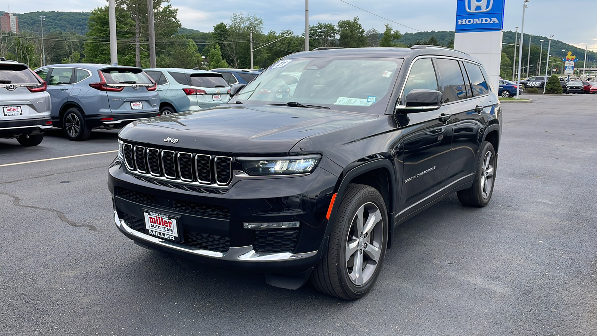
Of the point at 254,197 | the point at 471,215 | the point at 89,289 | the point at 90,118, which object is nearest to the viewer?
the point at 254,197

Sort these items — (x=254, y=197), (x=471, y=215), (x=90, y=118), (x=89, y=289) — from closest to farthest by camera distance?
1. (x=254, y=197)
2. (x=89, y=289)
3. (x=471, y=215)
4. (x=90, y=118)

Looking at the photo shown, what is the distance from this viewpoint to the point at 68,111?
11516 mm

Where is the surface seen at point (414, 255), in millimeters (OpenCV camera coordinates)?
(1024, 768, 4383)

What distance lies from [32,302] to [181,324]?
3.62 feet

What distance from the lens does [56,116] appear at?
11836 mm

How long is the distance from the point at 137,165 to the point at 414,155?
2.15 m

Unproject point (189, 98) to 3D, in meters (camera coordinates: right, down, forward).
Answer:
(-2.88, -1.83, 13.12)

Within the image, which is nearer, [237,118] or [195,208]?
[195,208]

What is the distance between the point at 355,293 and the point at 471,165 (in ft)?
8.74

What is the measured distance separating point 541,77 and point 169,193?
6525 centimetres

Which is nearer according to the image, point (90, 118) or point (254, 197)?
point (254, 197)

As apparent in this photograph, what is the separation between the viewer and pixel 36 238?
15.2 ft

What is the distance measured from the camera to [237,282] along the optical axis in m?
3.73

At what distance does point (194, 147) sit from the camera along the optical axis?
121 inches

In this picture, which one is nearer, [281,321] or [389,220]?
[281,321]

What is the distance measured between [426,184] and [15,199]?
16.0 ft

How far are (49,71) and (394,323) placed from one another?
11566mm

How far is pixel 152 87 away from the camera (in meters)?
12.1

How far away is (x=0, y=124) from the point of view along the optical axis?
898cm

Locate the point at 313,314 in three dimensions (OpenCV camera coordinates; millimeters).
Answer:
(99, 961, 3271)

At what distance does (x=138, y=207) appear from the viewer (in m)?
3.35

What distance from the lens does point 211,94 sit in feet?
44.1
